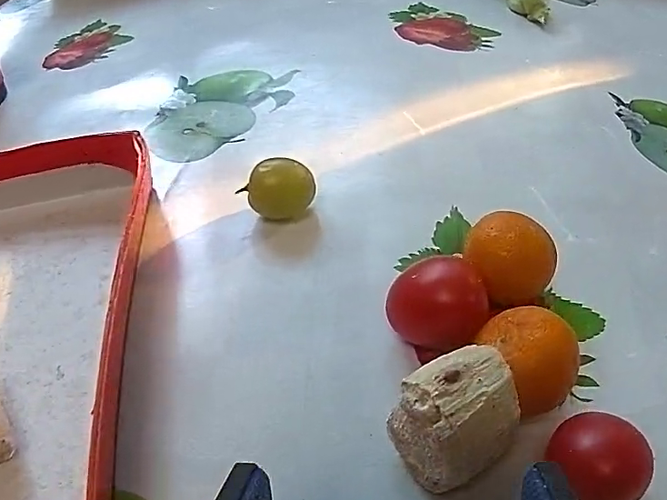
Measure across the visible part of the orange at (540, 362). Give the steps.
Physical size ~ 3.3 cm
Edge pixels: (508, 309), (564, 401)
Apparent size = sqrt((564 - 508)**2 + (401 - 309)**2) = 108 px
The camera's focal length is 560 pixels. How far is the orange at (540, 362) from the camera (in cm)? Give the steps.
Distance = focal length * physical size / apparent size = 560 * 3.3 / 108 = 17.1 cm
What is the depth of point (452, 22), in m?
0.36
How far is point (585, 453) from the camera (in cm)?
14.7
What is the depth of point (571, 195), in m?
0.25
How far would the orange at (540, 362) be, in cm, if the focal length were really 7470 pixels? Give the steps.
Distance = focal length * physical size / apparent size = 7470 * 3.3 / 108 = 228.2 cm
